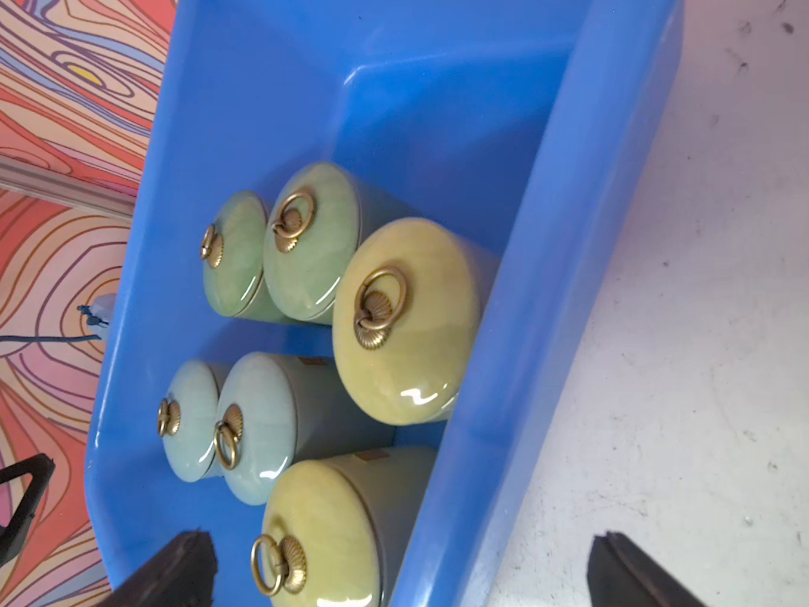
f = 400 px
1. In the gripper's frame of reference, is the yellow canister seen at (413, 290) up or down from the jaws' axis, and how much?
Up by 3.4 centimetres.
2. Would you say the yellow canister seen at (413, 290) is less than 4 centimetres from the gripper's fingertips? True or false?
False.
